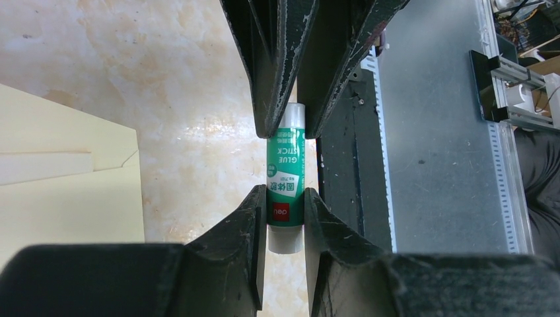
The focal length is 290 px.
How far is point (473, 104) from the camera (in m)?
0.614
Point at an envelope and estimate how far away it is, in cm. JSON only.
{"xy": [80, 208], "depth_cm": 24.2}
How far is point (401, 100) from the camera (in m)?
0.488
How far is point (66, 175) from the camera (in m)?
0.240
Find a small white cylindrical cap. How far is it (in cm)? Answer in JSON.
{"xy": [284, 236], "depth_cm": 13.6}
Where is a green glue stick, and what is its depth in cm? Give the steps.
Location: (286, 143)
Edge pixels: (267, 178), (304, 178)
Size in pixels = 304 - 267 = 37 px
True size ≈ 1.8 cm
Distance from the camera = focal length * true size / size in pixels = 290 * 1.8 / 37 = 14.1 cm
